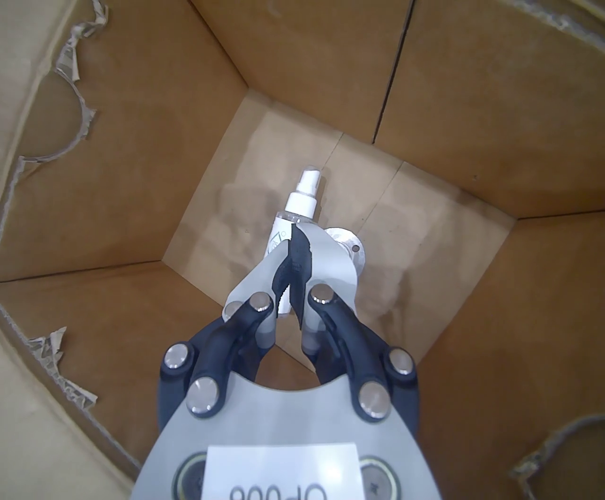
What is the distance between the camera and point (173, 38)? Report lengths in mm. 146 millimeters
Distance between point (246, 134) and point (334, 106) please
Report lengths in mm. 103 millimeters
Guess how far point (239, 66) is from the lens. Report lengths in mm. 200 millimeters
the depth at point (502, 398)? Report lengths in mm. 110 millimeters
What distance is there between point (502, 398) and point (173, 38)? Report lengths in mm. 299 millimeters
